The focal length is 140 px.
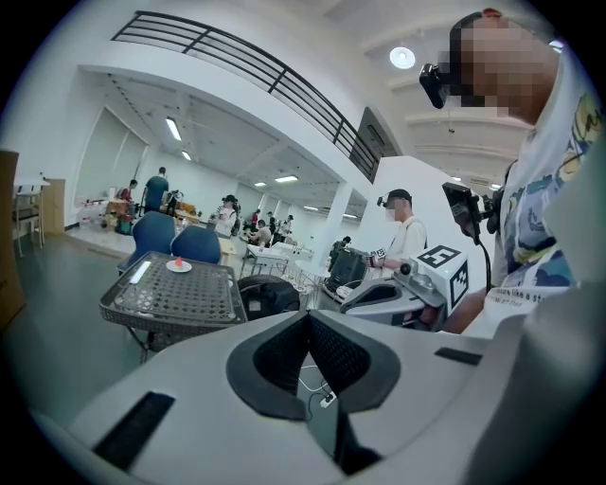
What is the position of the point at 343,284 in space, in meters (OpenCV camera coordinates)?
(0.753, 0.829, 2.545)

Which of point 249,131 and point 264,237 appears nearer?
point 249,131

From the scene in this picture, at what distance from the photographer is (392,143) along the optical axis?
12.650ft

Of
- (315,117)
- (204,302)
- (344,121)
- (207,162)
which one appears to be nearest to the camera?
(204,302)

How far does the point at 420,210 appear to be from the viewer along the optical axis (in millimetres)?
2454

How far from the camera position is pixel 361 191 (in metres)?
3.106

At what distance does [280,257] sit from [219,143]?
352.3 cm

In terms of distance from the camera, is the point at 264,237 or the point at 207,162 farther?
the point at 207,162

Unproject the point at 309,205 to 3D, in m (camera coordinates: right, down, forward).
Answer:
(0.238, -1.333, 5.299)

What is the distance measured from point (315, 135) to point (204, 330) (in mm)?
2683

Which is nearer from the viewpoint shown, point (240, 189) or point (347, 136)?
point (347, 136)

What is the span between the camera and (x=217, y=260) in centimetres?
115.4

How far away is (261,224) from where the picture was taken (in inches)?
153.85

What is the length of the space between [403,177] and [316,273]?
309.8 cm

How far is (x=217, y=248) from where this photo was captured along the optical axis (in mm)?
1153

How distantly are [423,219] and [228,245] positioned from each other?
3688mm

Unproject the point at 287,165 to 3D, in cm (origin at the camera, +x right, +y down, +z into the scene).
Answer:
(-41.2, -200.5, 354.6)

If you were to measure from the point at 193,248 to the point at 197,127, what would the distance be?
11.028 ft

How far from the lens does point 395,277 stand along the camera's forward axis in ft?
0.614

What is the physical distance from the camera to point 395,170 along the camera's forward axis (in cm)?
294.4

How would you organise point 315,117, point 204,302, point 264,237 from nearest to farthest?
point 204,302 → point 315,117 → point 264,237

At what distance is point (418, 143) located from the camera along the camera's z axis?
404.9 cm

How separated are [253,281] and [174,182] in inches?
238.83
